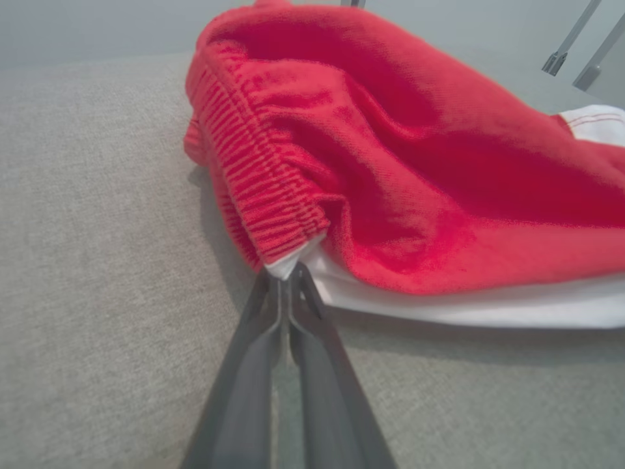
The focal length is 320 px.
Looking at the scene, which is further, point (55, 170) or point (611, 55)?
point (611, 55)

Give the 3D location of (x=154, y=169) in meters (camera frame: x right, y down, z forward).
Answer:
(-0.082, -0.034, 0.163)

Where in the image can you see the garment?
(394, 182)

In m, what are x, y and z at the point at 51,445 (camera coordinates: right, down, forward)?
(-0.075, 0.061, 0.081)

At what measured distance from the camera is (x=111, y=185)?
0.490 feet

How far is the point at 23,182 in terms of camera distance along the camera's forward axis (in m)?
0.14

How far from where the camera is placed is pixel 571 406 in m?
0.14

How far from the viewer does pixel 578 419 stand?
0.13 meters

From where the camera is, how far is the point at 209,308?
0.12 meters

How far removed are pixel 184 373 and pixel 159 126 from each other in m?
0.15

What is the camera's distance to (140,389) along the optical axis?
0.10m

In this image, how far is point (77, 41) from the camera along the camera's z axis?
466 mm

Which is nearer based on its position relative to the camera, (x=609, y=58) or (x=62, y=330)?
(x=62, y=330)

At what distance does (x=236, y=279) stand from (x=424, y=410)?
3.45 inches

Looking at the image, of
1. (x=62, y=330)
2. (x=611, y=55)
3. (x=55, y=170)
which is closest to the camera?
(x=62, y=330)

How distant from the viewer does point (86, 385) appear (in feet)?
0.30

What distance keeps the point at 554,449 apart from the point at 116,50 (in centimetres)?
68.0

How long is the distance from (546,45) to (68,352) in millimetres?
1534
